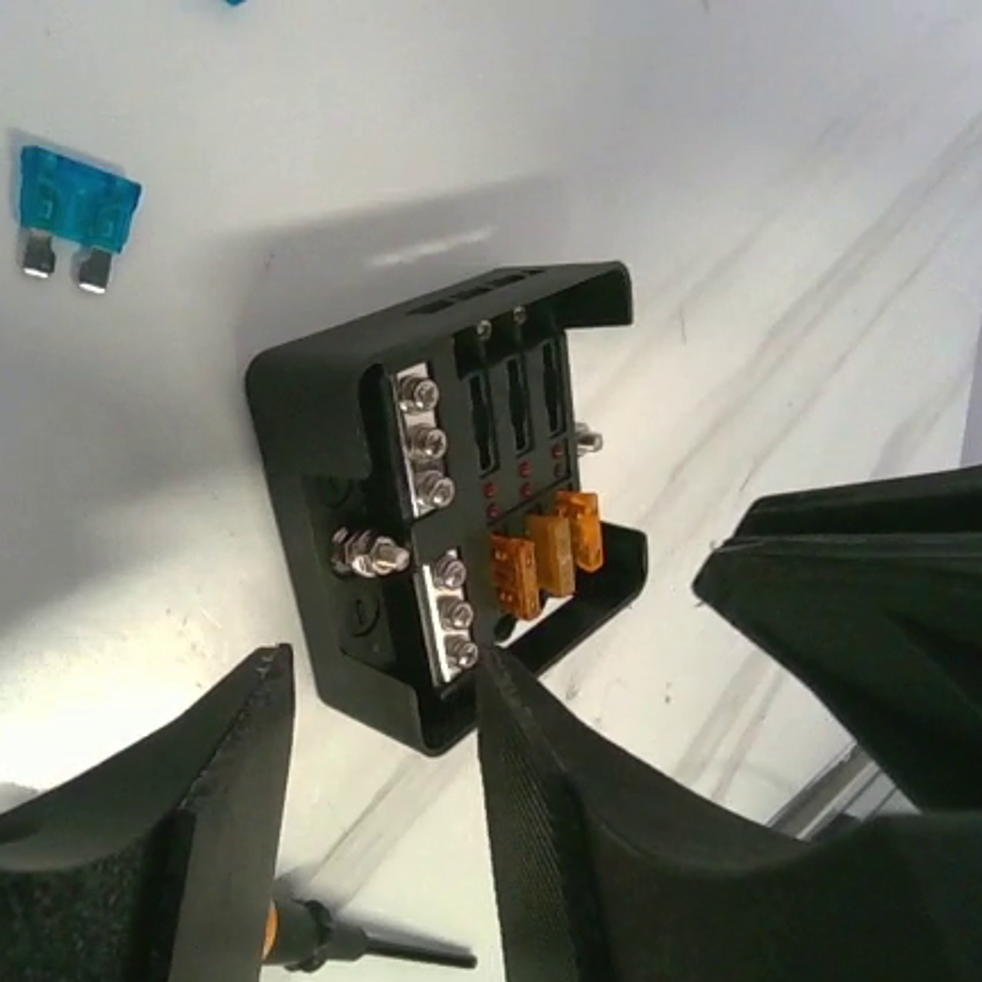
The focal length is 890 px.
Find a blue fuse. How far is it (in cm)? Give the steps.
Pixel: (78, 203)
Endpoints: (47, 276), (84, 164)
Size in the image = √((84 − 47)² + (276 − 164)²) = 118 px
Actual size ≈ 1.9 cm
Distance from the camera = focal length × actual size / size in the image = 890 × 1.9 / 118 = 14.3 cm
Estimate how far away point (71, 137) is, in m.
0.143
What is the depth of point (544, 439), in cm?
20.4
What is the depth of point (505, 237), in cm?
21.9
